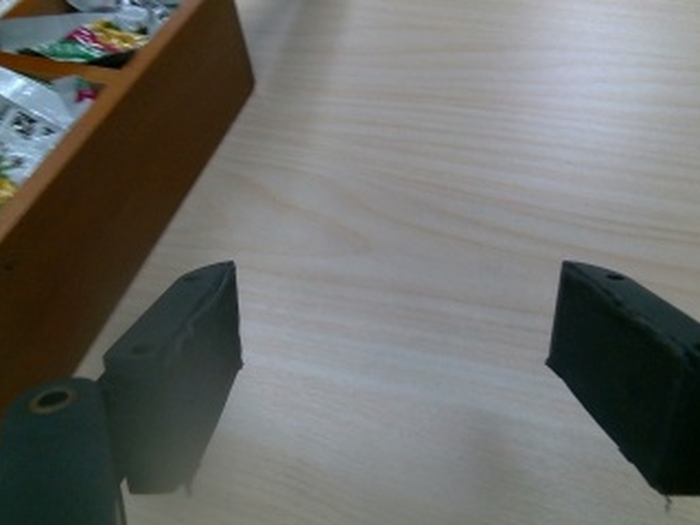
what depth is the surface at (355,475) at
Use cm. It's about 13.2cm away.
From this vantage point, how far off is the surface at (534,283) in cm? Estimated at 15.9cm.
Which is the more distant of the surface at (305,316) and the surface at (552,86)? The surface at (552,86), it's more distant.
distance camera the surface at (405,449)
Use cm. Depth: 13.4cm.
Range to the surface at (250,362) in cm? Looks like 15.1cm.
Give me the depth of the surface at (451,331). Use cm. About 15.2cm from the camera.
